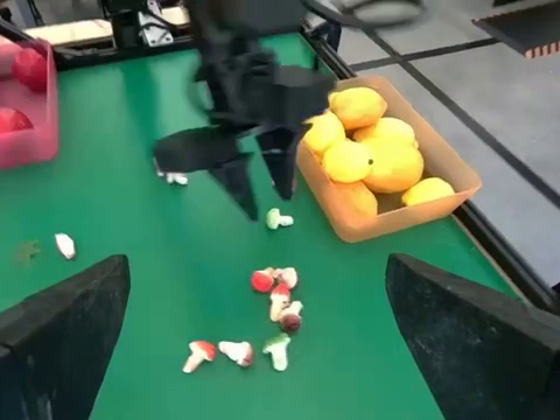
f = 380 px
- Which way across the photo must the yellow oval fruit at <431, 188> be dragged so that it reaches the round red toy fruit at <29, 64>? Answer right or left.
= left
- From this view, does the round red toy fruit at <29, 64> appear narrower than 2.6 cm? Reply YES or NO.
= NO.
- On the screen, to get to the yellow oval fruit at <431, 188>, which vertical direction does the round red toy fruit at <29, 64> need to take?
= down
